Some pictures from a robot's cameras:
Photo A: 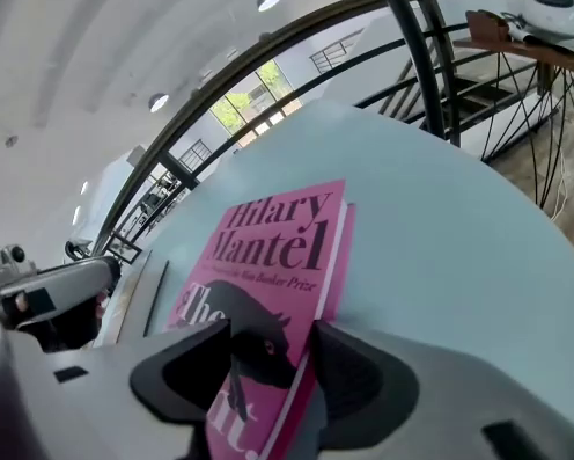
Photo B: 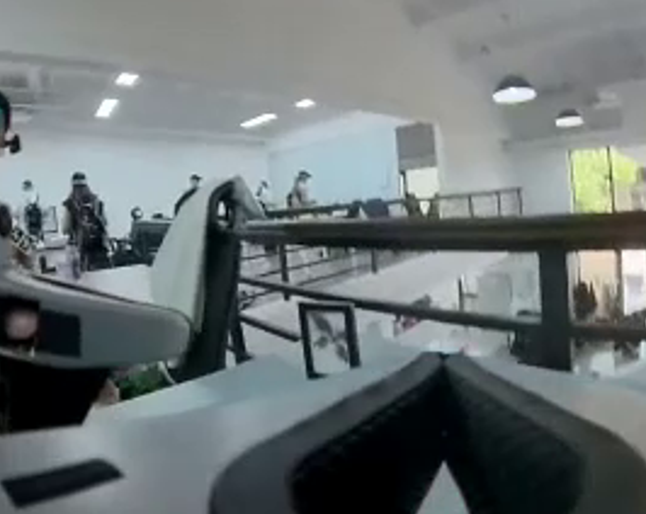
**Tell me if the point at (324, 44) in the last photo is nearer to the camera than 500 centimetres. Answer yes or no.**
Yes.

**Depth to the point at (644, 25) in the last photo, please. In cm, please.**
It's 306.8 centimetres away.

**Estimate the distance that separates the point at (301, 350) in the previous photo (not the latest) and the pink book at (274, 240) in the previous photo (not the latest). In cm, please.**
About 8.2 centimetres apart.

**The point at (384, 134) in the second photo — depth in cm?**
Approximately 583.6 centimetres.

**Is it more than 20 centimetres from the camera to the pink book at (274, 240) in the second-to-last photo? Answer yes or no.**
No.

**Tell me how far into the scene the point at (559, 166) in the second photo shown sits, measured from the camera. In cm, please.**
Depth: 560.0 centimetres.

